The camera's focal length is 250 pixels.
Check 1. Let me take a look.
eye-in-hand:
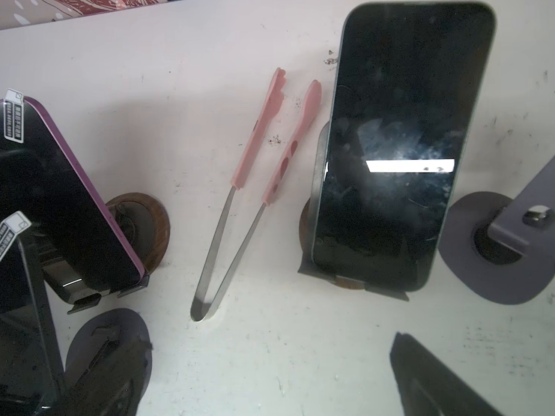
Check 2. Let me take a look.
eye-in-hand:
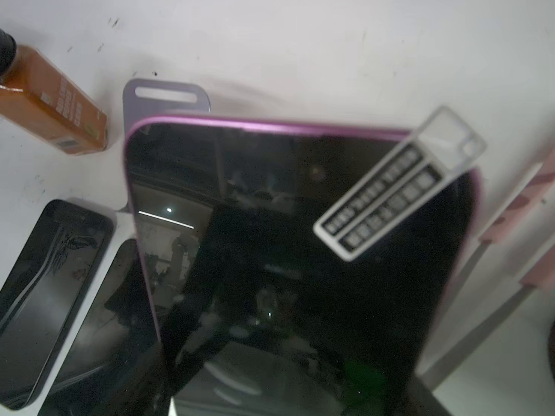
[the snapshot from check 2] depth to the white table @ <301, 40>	26.9 centimetres
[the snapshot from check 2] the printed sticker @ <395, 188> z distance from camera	4.6 centimetres
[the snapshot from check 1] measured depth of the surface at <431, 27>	12.5 centimetres
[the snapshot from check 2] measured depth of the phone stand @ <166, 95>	15.8 centimetres
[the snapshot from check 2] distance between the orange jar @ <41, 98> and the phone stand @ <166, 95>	11.0 centimetres
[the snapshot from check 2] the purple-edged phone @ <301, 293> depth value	5.9 centimetres
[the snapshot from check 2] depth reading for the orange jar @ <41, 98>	18.4 centimetres
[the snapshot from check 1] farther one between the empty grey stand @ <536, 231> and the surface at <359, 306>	the surface at <359, 306>
